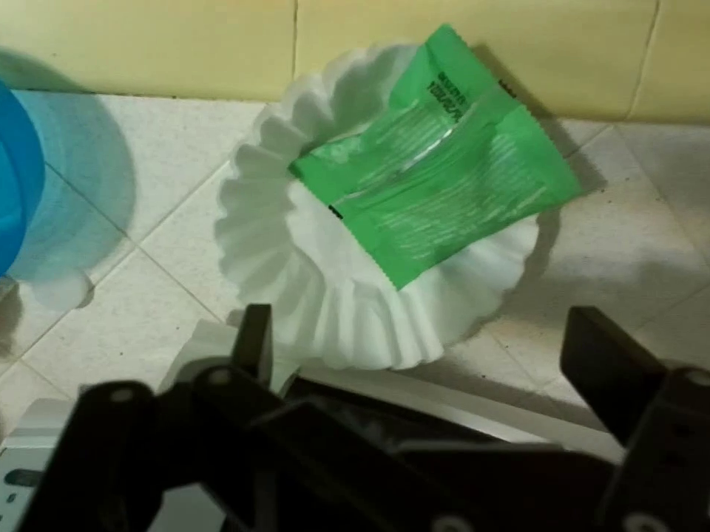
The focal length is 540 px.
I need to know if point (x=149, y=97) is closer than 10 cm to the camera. No.
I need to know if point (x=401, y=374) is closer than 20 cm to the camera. No.
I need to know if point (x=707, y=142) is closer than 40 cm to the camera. Yes.
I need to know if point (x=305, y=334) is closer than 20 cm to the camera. No.
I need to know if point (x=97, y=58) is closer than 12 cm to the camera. No.
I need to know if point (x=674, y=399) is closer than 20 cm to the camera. Yes.
